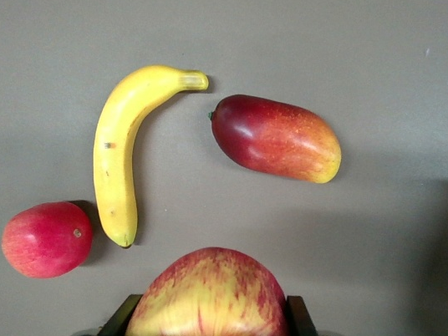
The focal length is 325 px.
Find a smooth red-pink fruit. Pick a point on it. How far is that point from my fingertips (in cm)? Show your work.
Where the fingertips would meet: at (214, 319), depth ≈ 16.4 cm
Smooth red-pink fruit: at (47, 238), depth ≈ 29.5 cm
Ahead = object depth − fingertip depth = 29.5 − 16.4 = 13.1 cm
Right of the fingertips ≈ -16.1 cm
Down from the fingertips ≈ -2.4 cm
Distance = √(ahead² + right² + down²) = √(13.1² + (-16.1)² + (-2.4)²) = 20.9 cm
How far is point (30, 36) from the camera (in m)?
0.331
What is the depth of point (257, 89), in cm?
31.6
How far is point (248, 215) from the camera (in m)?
0.337
